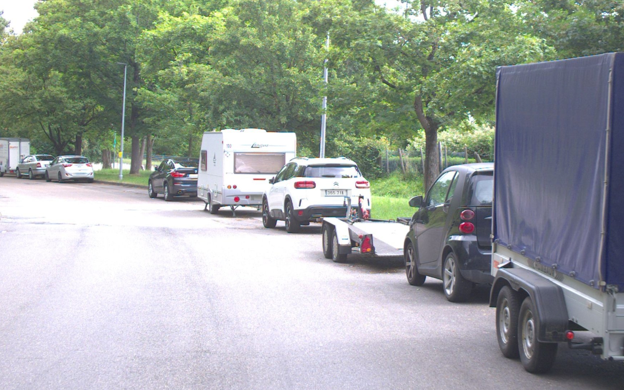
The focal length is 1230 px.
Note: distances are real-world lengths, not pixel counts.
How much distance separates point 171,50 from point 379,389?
44973 mm

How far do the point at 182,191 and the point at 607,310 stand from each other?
37.8m

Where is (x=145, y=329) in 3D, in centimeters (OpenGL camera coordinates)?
(-156, -125, -1153)

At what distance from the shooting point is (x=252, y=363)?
31.7 feet

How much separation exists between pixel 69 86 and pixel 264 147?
42160mm

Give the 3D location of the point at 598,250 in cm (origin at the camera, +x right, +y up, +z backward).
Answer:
(195, -38, -838)

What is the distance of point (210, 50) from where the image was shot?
51.7m

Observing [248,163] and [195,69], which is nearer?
[248,163]

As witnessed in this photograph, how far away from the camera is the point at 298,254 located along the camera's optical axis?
21.0 metres

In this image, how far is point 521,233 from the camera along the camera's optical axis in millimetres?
10365

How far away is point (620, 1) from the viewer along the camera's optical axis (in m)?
15.8

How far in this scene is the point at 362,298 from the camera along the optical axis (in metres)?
14.3

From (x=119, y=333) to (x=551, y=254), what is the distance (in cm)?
413

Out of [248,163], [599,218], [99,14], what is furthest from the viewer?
[99,14]

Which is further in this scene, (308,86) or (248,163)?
(308,86)

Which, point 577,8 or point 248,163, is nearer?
point 577,8

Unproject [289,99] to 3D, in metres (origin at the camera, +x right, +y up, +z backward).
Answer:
(-0.81, 3.46, -45.05)

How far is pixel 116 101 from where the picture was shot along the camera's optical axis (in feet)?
225

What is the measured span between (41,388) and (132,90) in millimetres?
59983

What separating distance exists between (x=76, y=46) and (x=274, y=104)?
23.5 metres

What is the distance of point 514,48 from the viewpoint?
75.2 feet

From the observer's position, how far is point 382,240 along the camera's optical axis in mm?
17425

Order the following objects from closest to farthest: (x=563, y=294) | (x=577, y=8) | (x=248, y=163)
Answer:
(x=563, y=294) → (x=577, y=8) → (x=248, y=163)
